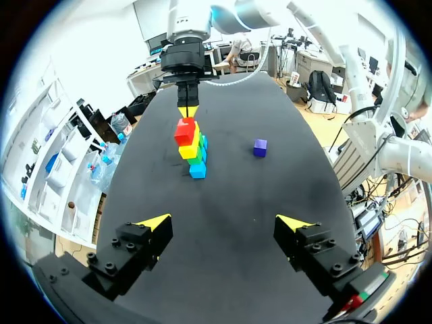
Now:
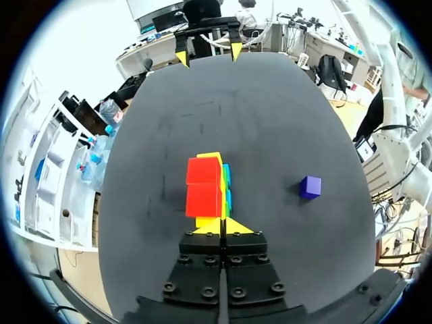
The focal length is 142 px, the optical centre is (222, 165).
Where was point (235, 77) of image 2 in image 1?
[221, 92]
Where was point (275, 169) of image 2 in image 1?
[237, 140]
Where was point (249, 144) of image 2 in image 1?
[222, 129]
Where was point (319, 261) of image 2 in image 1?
[275, 202]
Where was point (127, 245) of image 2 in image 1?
[131, 193]
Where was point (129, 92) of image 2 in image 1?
[139, 108]
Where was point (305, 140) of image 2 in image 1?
[262, 124]
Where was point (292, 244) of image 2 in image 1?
[247, 184]
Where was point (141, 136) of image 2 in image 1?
[153, 129]
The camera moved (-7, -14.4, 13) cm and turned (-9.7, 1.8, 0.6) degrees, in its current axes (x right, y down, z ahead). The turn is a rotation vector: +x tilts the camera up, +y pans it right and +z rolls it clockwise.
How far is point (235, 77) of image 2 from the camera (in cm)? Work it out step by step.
Same point in image 1: (221, 92)
Lens distortion: too large to triangulate
Depth ≈ 40.1 cm
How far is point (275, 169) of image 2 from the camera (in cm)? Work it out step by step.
Same point in image 1: (237, 140)
Lens distortion: small
Corrected for the turn = (237, 140) rotated by (9.7, -1.8, -0.6) degrees = (233, 114)
Disparity in y = 114 - 169 = -55 px
Pixels from centre = 114 - 165 = -51 px
Depth = (focal length × move down - pixels from centre × move ahead) / disparity = (142 × (-14.4) - (-51) × 13) / (-55) = (-2044.8 - (-663)) / (-55) = -1381.8 / (-55) = 25.1 cm
